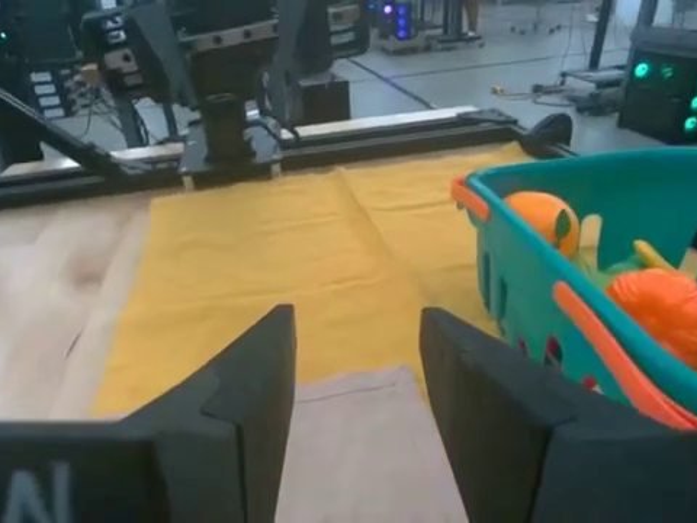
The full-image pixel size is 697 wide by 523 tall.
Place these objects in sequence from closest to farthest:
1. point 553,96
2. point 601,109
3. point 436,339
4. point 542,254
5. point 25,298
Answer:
point 436,339 → point 542,254 → point 25,298 → point 601,109 → point 553,96

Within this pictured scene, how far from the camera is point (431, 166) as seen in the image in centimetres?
56.2

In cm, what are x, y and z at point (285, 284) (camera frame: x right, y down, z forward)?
(-5.0, 1.8, 37.0)

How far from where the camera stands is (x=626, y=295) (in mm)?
247

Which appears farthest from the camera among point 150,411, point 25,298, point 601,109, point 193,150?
point 601,109

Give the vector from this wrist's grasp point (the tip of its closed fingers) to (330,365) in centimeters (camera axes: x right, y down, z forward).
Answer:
(-1.4, 4.6, 18.3)

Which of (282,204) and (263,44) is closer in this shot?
(263,44)

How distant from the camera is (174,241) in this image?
0.439 metres

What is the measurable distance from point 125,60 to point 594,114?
387.3cm

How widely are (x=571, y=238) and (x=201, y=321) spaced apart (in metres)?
0.251

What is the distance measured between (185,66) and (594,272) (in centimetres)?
30.4

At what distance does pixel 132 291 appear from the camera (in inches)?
14.67

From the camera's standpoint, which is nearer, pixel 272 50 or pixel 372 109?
pixel 272 50

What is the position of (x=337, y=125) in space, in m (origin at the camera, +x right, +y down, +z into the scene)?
(-0.018, -0.202, 0.702)

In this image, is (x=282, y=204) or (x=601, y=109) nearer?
(x=282, y=204)

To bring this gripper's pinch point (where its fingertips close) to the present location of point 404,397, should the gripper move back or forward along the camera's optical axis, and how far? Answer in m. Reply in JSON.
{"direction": "forward", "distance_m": 0.159}

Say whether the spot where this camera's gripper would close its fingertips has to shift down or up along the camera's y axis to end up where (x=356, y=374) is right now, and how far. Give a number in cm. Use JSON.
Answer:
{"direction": "down", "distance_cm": 5.0}

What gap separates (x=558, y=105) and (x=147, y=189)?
3704 millimetres

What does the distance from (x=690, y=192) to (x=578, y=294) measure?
187 millimetres

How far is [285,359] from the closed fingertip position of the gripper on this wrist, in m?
0.025

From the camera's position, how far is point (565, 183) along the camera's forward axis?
1.077ft

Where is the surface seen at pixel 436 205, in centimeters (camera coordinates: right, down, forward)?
(8.5, -5.5, 47.4)

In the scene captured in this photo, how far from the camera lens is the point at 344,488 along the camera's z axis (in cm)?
22.8

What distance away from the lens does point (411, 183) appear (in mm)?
523

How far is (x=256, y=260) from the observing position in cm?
40.3

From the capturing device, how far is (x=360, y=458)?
0.783 feet

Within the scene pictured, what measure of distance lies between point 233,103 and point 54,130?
206 mm
